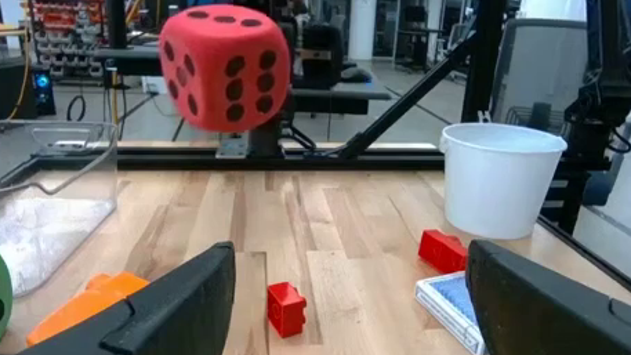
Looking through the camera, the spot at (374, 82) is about 136.9 cm away.
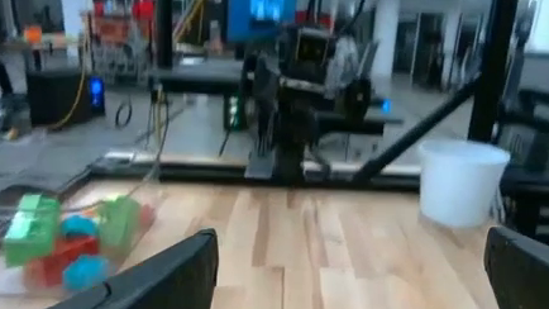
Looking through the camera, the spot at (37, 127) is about 430.0 cm away.
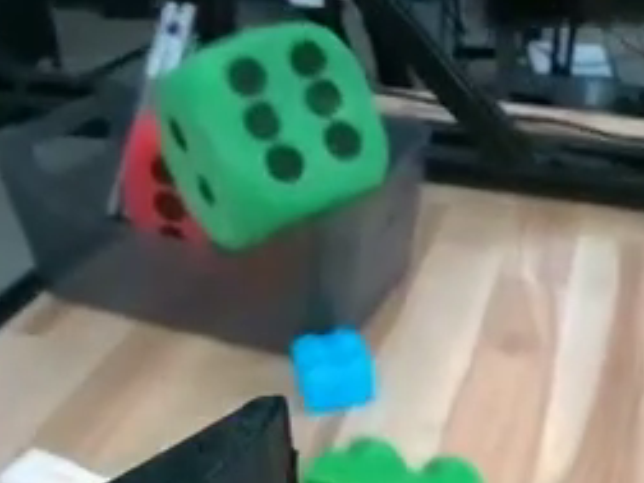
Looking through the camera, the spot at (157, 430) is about 37.3 cm away.
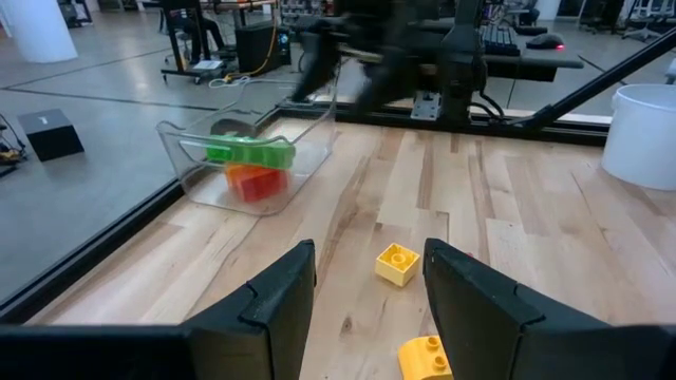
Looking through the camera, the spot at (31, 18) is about 419.5 cm away.
